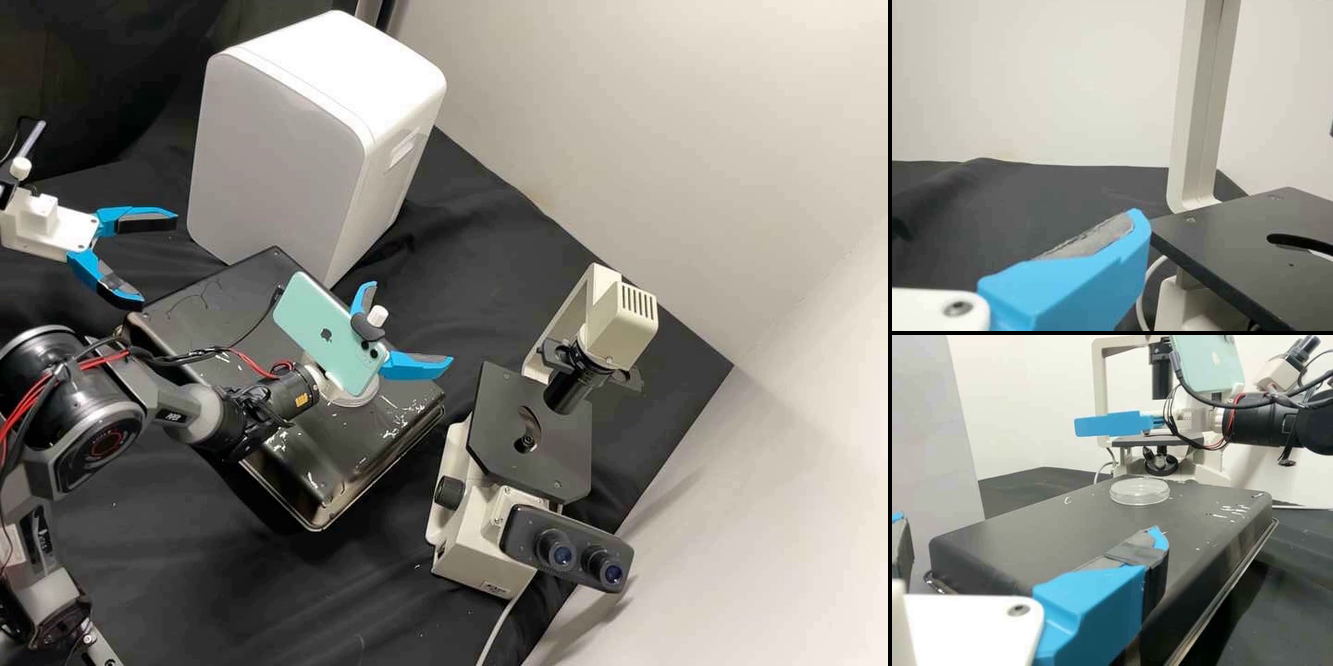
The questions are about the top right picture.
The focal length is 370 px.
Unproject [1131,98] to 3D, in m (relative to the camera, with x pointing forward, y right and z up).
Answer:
(1.041, 0.053, 0.186)

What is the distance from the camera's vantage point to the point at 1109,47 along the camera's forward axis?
39.65 inches

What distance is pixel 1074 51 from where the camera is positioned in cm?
101.3

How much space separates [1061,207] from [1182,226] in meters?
0.547

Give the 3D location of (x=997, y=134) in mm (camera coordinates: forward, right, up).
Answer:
(1086, -339, 91)

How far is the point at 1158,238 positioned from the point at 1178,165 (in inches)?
4.04

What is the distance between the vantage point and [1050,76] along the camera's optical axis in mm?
1035

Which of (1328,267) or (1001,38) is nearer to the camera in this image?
(1328,267)

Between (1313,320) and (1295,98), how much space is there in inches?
34.39

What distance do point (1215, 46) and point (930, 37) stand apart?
3.090ft

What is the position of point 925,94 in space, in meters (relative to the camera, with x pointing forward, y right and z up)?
(1.060, -0.538, 0.204)

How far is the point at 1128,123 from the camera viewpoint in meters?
1.058

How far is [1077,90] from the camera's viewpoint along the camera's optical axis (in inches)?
41.00

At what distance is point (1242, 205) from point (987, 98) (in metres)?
0.893

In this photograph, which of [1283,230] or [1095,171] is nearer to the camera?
[1283,230]

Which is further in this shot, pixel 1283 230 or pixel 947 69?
pixel 947 69

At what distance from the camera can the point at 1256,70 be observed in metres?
0.952

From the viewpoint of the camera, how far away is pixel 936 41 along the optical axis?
1.019m

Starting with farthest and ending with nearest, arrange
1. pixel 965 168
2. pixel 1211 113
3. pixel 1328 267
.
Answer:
pixel 965 168, pixel 1211 113, pixel 1328 267

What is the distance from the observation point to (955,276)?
0.545m

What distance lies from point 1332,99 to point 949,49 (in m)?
1.001

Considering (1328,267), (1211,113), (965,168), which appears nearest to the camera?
(1328,267)

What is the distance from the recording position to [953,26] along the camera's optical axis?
3.300 ft
